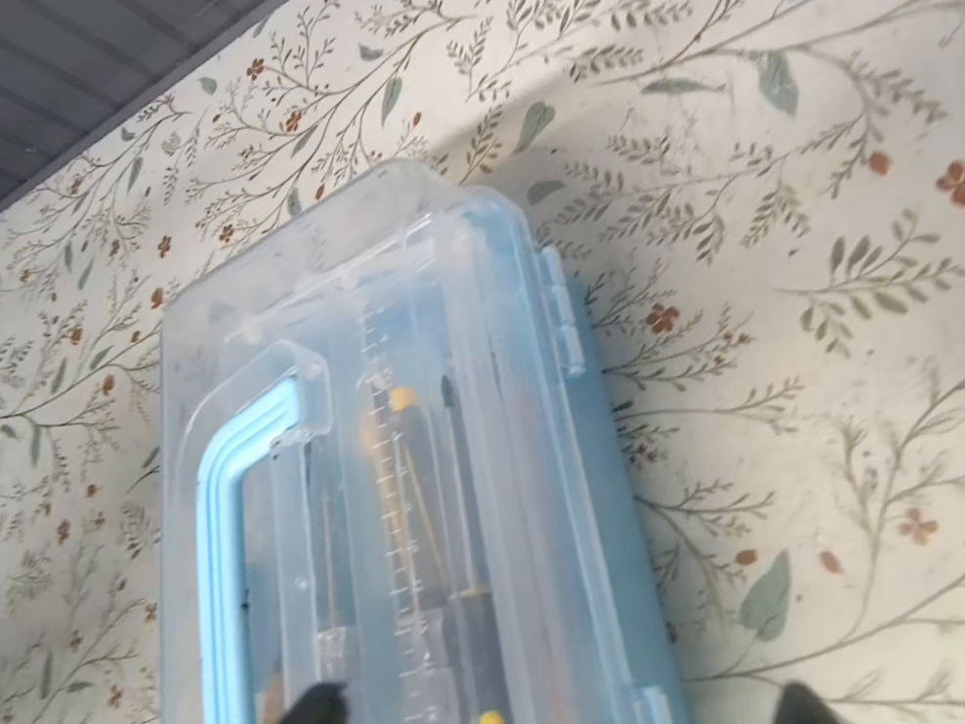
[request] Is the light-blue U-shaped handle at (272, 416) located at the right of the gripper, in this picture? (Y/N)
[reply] N
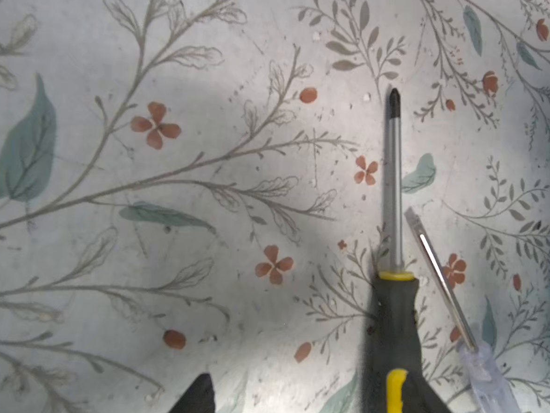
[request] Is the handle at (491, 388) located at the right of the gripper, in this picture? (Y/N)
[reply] Y
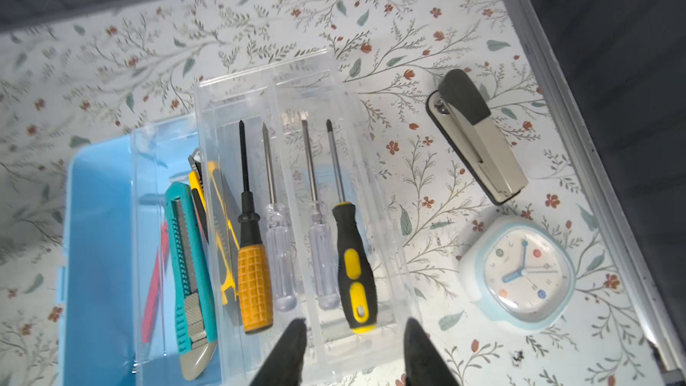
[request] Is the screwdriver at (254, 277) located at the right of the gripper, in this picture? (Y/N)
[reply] N
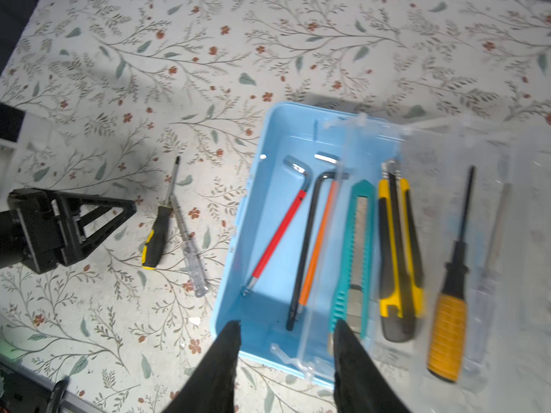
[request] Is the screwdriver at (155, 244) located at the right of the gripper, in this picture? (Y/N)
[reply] N
